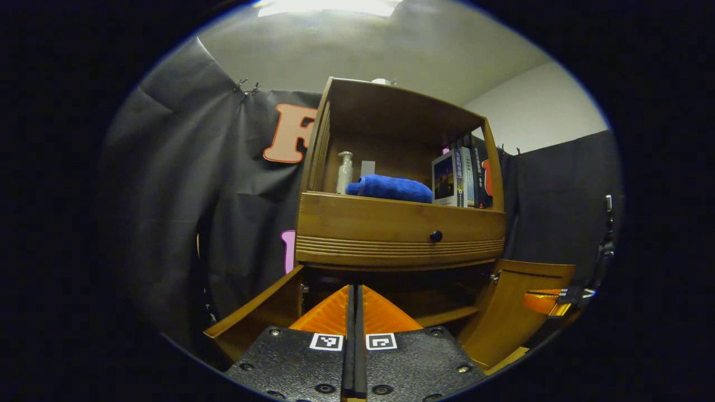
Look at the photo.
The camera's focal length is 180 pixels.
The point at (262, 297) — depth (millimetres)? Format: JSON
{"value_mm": 139}
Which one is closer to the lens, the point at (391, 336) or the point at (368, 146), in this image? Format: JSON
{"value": "point at (391, 336)"}
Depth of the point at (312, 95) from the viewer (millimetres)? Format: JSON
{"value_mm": 694}
